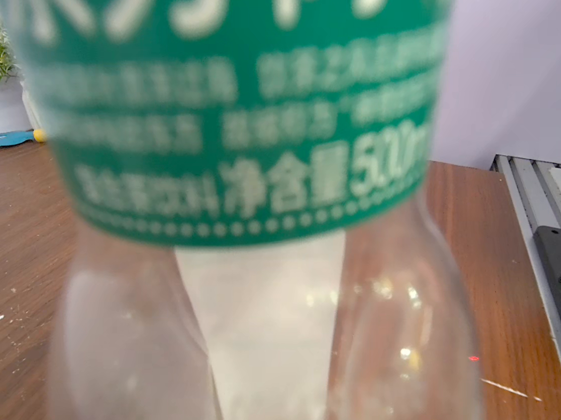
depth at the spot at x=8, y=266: 0.275 meters
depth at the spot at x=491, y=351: 0.233 meters
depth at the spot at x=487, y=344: 0.238 meters
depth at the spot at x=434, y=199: 0.407 meters
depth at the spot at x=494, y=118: 0.503 meters
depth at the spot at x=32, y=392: 0.185 meters
